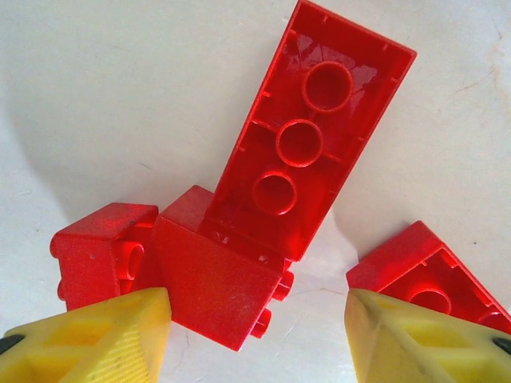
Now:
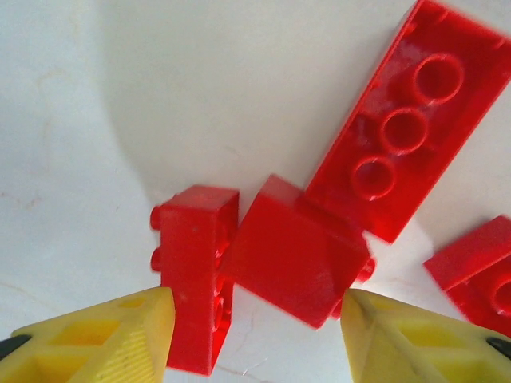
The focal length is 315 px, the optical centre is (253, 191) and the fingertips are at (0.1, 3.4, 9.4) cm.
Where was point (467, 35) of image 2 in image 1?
[353, 39]
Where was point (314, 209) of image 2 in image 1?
[219, 229]
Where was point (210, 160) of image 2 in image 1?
[124, 176]
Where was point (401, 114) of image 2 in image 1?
[295, 125]
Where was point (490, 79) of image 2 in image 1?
[381, 85]
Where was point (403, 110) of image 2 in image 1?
[297, 120]
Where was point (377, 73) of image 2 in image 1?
[264, 81]
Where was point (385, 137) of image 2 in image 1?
[281, 150]
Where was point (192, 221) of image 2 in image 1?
[90, 249]
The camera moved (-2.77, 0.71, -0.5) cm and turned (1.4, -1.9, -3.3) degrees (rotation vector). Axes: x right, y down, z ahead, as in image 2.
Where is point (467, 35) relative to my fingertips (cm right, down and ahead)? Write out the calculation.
Match in image 1: (353, 39)
Lens distortion: small
With the camera's turn undone = (353, 39) rotated by (-1.4, 1.9, 3.3) degrees = (372, 53)
Shift in x = 372 - 467 = -95 px
Pixels from centre = 372 - 253 = 119 px
Depth = (focal length · move right - pixels from centre · move ahead) / shift = (315 · (-2.77) - 119 · (-0.5)) / (-95) = (-872.55 - (-59.5)) / (-95) = -813.05 / (-95) = 8.6 cm
Right of the camera = (x - centre x) · depth / focal length = (467 - 253) · 8.6 / 315 = 5.8 cm
Down from the camera = (y - centre y) · depth / focal length = (35 - 191) · 8.6 / 315 = -4.3 cm
From the fingertips = (right, down, depth) - fingertips = (5.8, -4.3, 8.6) - (0.1, 3.4, 9.4) = (5.7, -7.7, -0.8) cm
Would the fingertips close on that exact spot? no
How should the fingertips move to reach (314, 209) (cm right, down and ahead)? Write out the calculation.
Match in image 1: (219, 229)
Lens distortion: small
With the camera's turn undone = (219, 229) rotated by (-1.4, 1.9, 3.3) degrees = (227, 235)
Shift in x = 227 - 314 = -87 px
Pixels from centre = 227 - 253 = -26 px
Depth = (focal length · move right - pixels from centre · move ahead) / shift = (315 · (-2.77) - (-26) · (-0.5)) / (-87) = (-872.55 - 13) / (-87) = -885.55 / (-87) = 10.2 cm
Right of the camera = (x - centre x) · depth / focal length = (314 - 253) · 10.2 / 315 = 2.0 cm
Down from the camera = (y - centre y) · depth / focal length = (209 - 191) · 10.2 / 315 = 0.6 cm
From the fingertips = (right, down, depth) - fingertips = (2.0, 0.6, 10.2) - (0.1, 3.4, 9.4) = (1.9, -2.8, 0.8) cm
Would the fingertips close on that exact spot? no
